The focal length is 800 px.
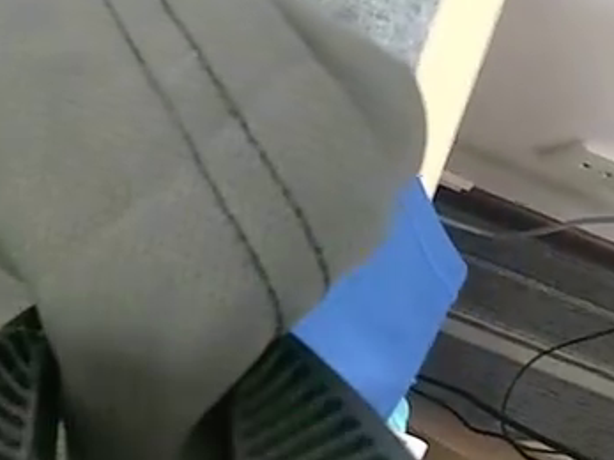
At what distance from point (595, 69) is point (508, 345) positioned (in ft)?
1.82

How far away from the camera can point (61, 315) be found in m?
0.11

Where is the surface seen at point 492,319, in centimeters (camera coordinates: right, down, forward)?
(24.4, 11.8, 112.8)

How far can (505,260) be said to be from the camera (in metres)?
1.13

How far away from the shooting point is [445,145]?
1.069ft

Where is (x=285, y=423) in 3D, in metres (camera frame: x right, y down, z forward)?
(-0.003, 0.024, 0.103)

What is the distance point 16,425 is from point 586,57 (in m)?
0.61

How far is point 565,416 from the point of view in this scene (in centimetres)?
113.3

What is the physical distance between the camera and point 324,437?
0.328ft

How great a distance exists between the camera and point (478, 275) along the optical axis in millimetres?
1123

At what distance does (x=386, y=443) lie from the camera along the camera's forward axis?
0.10 m

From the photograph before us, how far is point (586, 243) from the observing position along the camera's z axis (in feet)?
3.71

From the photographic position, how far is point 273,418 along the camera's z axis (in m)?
0.10

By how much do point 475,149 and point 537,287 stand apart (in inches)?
10.65

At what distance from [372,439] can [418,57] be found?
241mm

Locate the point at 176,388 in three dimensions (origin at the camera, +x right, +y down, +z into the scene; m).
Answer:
(-0.018, 0.022, 0.111)
